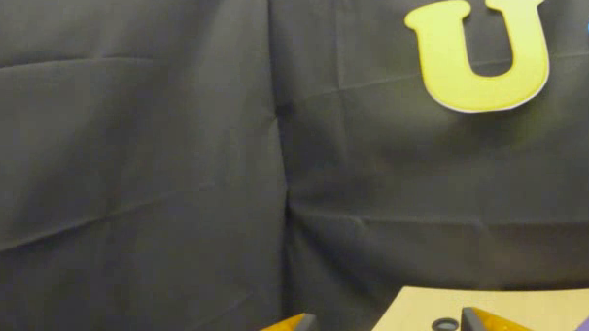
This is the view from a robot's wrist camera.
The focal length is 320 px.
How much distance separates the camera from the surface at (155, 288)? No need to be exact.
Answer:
About 677mm
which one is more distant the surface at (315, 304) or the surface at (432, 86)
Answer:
The surface at (315, 304)
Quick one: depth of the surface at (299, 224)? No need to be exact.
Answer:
About 998mm
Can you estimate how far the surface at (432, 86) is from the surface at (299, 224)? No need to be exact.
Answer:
About 627mm
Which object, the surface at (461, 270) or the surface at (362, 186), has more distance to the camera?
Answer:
The surface at (362, 186)
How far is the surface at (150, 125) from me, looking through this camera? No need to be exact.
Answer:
About 774mm
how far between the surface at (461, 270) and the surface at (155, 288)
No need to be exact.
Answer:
About 767mm
